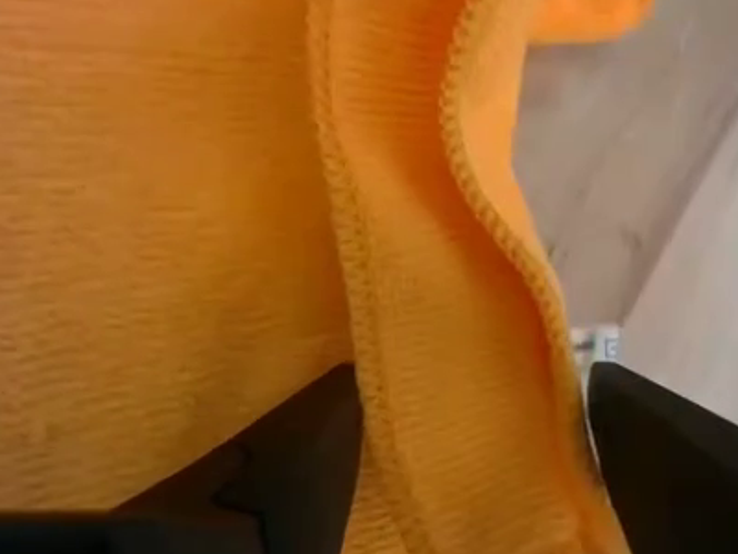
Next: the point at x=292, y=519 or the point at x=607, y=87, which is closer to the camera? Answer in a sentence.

The nearer to the camera, of the point at x=292, y=519 and the point at x=607, y=87, is the point at x=292, y=519.

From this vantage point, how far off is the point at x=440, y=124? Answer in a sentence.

From the lens, the point at x=440, y=124 is about 110 millimetres away.

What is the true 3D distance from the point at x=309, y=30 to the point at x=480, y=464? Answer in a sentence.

Taking depth into account, the point at x=309, y=30 and the point at x=480, y=464 are 84 millimetres apart.

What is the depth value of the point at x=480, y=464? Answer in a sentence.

Measured from the camera, the point at x=480, y=464 is 107 millimetres away.

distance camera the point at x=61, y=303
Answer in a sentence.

Judging by eye, the point at x=61, y=303 is 96 millimetres from the camera.

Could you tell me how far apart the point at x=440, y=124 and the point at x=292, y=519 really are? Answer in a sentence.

As the crow flies, the point at x=440, y=124 to the point at x=292, y=519 is 73 millimetres.

